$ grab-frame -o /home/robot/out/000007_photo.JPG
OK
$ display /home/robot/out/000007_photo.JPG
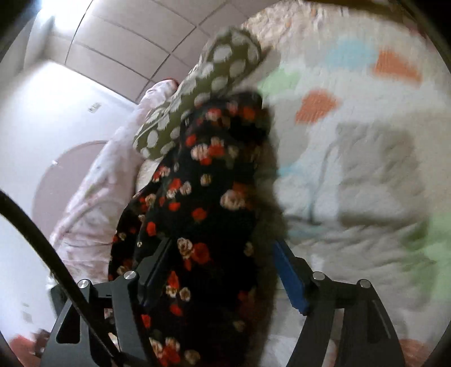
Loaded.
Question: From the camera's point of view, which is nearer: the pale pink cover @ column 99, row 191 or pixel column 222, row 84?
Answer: pixel column 222, row 84

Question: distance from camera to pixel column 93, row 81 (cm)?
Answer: about 141.9 cm

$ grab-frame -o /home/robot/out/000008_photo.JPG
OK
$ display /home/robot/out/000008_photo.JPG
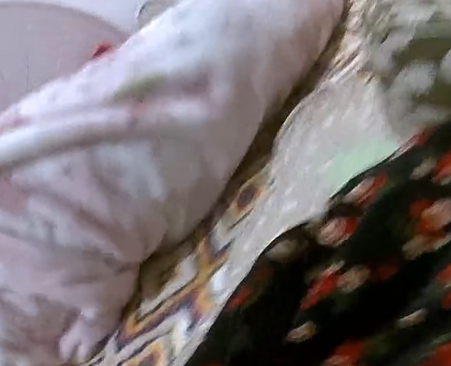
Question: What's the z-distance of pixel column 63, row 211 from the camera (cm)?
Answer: about 38.3 cm

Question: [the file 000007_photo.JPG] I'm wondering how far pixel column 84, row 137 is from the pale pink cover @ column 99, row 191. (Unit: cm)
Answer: about 136.6 cm

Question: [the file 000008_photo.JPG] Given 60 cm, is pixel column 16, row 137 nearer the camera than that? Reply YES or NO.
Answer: YES

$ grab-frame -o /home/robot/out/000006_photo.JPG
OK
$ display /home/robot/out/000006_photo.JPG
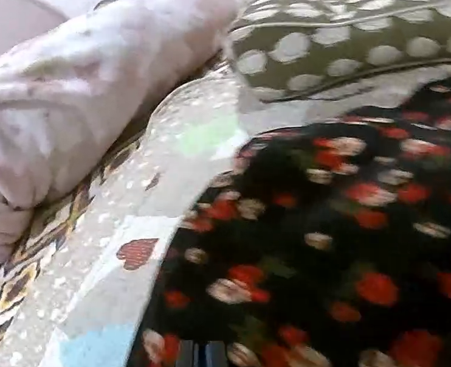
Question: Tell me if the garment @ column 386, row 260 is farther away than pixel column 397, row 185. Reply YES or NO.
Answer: NO

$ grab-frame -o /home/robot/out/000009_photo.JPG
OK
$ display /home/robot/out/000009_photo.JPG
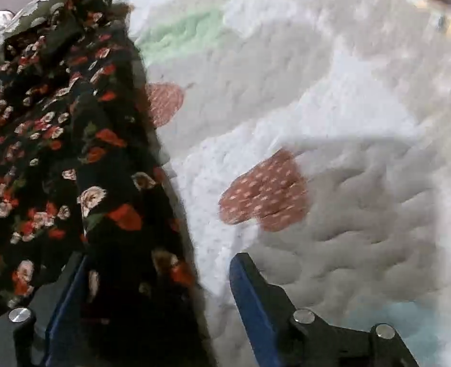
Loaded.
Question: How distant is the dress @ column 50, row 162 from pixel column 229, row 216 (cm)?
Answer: about 15.0 cm

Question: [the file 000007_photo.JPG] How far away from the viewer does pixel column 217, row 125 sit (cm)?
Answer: about 17.6 cm

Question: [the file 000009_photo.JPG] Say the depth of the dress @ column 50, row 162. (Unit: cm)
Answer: about 19.8 cm

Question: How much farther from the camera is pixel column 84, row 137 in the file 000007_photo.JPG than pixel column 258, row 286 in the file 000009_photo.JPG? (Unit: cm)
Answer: 117.1 cm

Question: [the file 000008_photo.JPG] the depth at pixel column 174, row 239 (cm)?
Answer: about 49.4 cm

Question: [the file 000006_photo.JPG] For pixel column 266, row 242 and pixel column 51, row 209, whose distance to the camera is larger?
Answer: pixel column 51, row 209

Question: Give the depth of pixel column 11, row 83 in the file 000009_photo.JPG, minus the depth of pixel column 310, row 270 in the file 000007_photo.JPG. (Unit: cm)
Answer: 21.2 cm

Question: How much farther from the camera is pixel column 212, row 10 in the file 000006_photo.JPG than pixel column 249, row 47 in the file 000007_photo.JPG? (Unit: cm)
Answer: 48.4 cm

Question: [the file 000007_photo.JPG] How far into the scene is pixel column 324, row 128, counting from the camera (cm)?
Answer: about 15.0 cm

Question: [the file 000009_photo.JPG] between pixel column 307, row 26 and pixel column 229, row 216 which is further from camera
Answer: pixel column 307, row 26

